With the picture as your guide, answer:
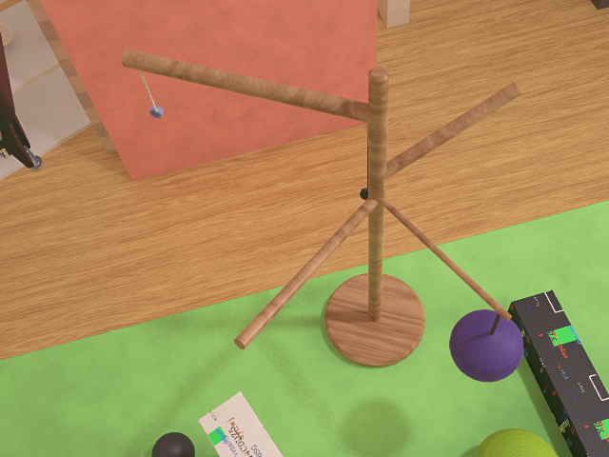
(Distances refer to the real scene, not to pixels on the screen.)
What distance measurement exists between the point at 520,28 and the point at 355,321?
1.587 meters

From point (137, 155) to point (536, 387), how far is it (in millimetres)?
1307

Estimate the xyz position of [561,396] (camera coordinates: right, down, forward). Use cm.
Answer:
(25.0, 16.3, 64.6)

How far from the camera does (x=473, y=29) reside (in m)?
2.034

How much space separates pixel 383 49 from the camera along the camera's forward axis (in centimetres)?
202.0

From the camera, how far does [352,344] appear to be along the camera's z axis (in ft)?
2.356

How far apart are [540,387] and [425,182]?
43.40 inches

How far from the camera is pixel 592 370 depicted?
0.657m

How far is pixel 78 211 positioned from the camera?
1.792 m

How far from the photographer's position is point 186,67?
0.469 meters

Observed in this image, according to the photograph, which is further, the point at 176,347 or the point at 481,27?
the point at 481,27

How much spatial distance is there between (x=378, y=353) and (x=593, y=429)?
0.714 feet

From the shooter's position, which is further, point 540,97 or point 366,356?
point 540,97

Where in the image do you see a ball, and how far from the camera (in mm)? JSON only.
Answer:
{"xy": [484, 347], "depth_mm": 500}

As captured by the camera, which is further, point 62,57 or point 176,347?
point 62,57

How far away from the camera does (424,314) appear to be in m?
0.732

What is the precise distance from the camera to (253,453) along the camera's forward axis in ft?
1.652

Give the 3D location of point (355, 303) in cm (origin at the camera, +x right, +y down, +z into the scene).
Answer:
(5.7, 8.3, 74.3)
